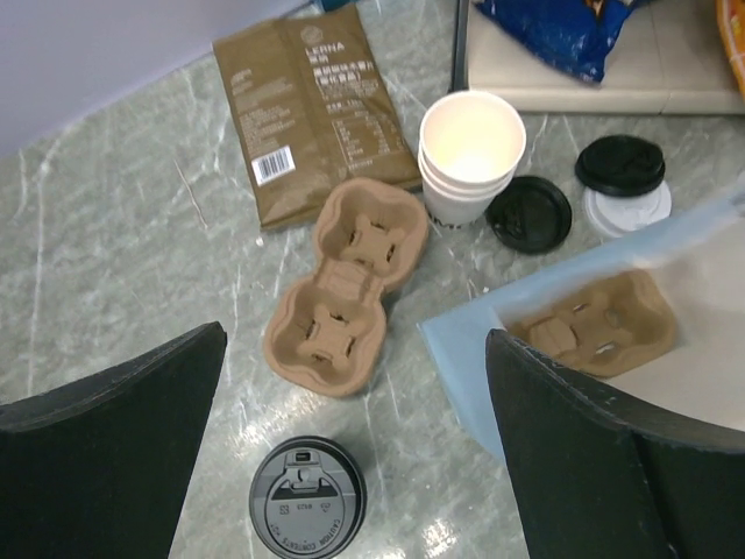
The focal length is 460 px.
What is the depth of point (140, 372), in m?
0.100
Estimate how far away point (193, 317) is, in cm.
50.0
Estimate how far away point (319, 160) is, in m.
0.503
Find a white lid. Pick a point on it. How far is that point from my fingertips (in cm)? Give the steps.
Where the fingertips would meet: pixel (352, 336), depth ~ 14.9 cm
White lid: pixel (614, 216), depth ~ 48.6 cm
Ahead = object depth - fingertip depth = 48.6 - 14.9 = 33.7 cm
Right of the fingertips ~ 26.7 cm
Down from the fingertips ~ -8.9 cm
Straight-line distance = sqrt(ahead**2 + right**2 + down**2) = sqrt(33.7**2 + 26.7**2 + (-8.9)**2) = 43.9 cm
